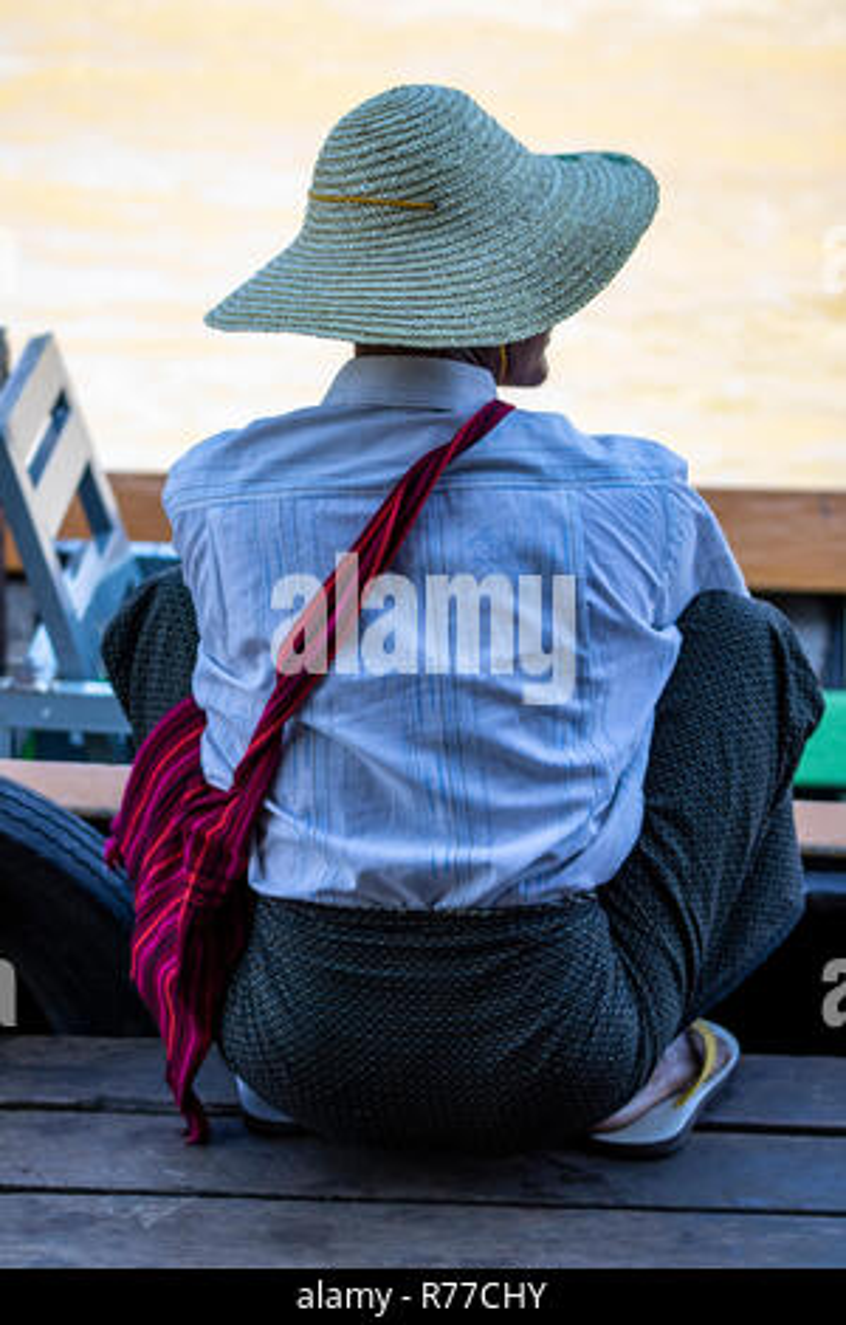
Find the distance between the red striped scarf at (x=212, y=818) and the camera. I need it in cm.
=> ~208.8 centimetres
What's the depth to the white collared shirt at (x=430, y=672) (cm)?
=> ~197.0 centimetres
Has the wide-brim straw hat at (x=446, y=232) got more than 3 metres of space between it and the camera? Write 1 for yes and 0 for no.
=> 0
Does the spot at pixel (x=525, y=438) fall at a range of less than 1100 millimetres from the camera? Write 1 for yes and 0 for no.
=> 0
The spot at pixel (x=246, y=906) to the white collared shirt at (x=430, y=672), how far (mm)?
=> ~292 millimetres
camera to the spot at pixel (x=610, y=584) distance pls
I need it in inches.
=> ~78.9 inches
